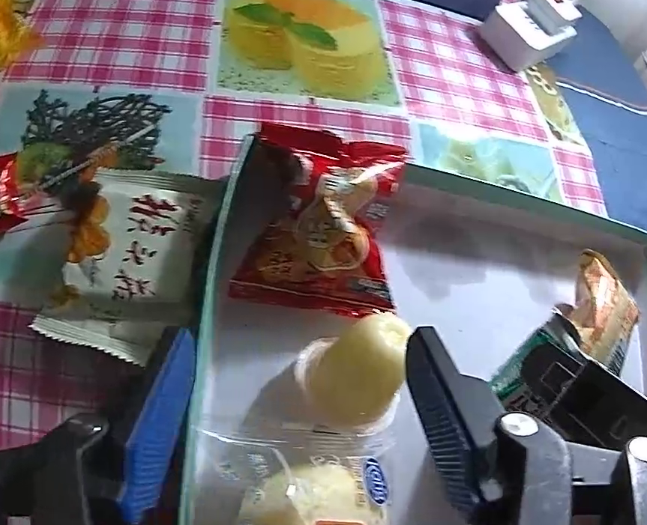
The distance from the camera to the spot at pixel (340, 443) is 0.166 m.
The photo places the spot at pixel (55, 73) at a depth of 0.211 m.
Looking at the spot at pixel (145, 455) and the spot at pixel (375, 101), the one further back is the spot at pixel (375, 101).
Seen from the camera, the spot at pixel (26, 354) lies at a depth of 0.164 m.
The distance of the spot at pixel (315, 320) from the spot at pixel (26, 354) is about 0.129 m.
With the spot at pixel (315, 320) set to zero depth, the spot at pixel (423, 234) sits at 0.036 m.
